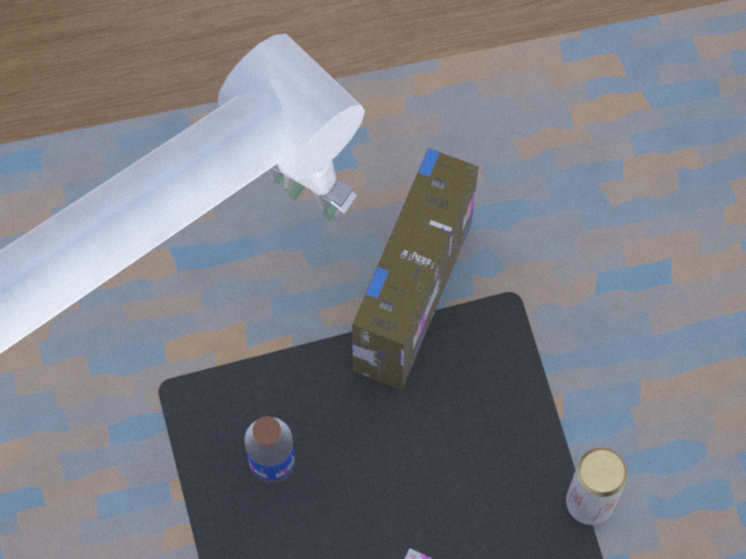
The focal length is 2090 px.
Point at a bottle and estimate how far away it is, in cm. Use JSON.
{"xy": [270, 450], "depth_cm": 221.0}
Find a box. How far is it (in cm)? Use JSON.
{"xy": [414, 268], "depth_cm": 221.5}
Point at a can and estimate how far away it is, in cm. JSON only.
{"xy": [597, 485], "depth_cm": 216.7}
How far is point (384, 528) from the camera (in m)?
2.289
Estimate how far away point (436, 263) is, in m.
2.217
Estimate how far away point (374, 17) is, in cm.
334.8
